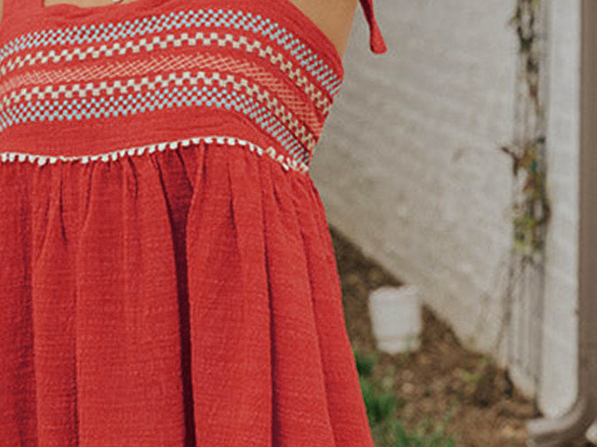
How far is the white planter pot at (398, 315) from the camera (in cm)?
657.8
